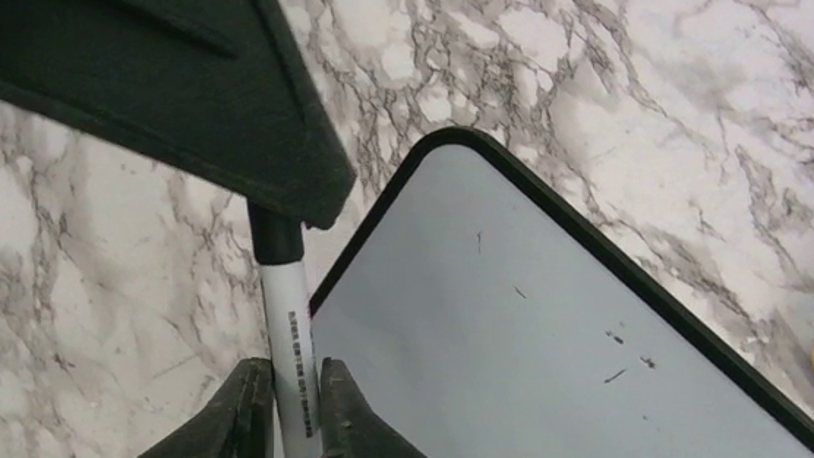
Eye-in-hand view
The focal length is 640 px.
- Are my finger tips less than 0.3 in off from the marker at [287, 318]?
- nope
